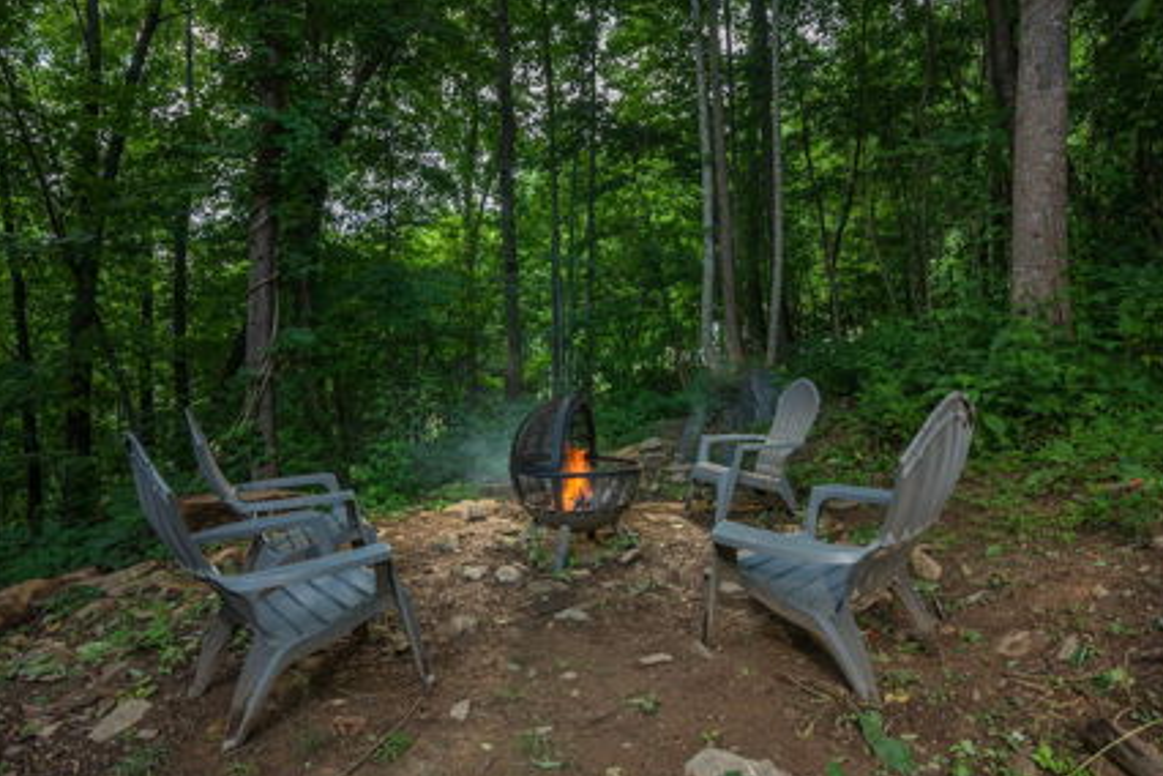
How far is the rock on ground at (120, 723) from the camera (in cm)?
202.7
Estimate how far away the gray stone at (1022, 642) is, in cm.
209.6
